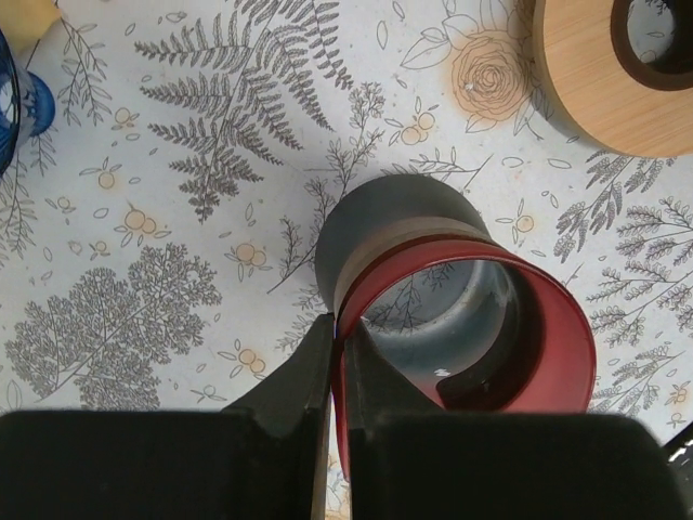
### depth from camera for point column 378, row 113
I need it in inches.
9.2

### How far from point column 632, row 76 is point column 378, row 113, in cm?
11.5

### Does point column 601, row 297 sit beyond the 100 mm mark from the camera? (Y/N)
Y

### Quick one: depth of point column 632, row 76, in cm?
20.5

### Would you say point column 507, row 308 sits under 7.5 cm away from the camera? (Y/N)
N

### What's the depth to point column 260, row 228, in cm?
24.6

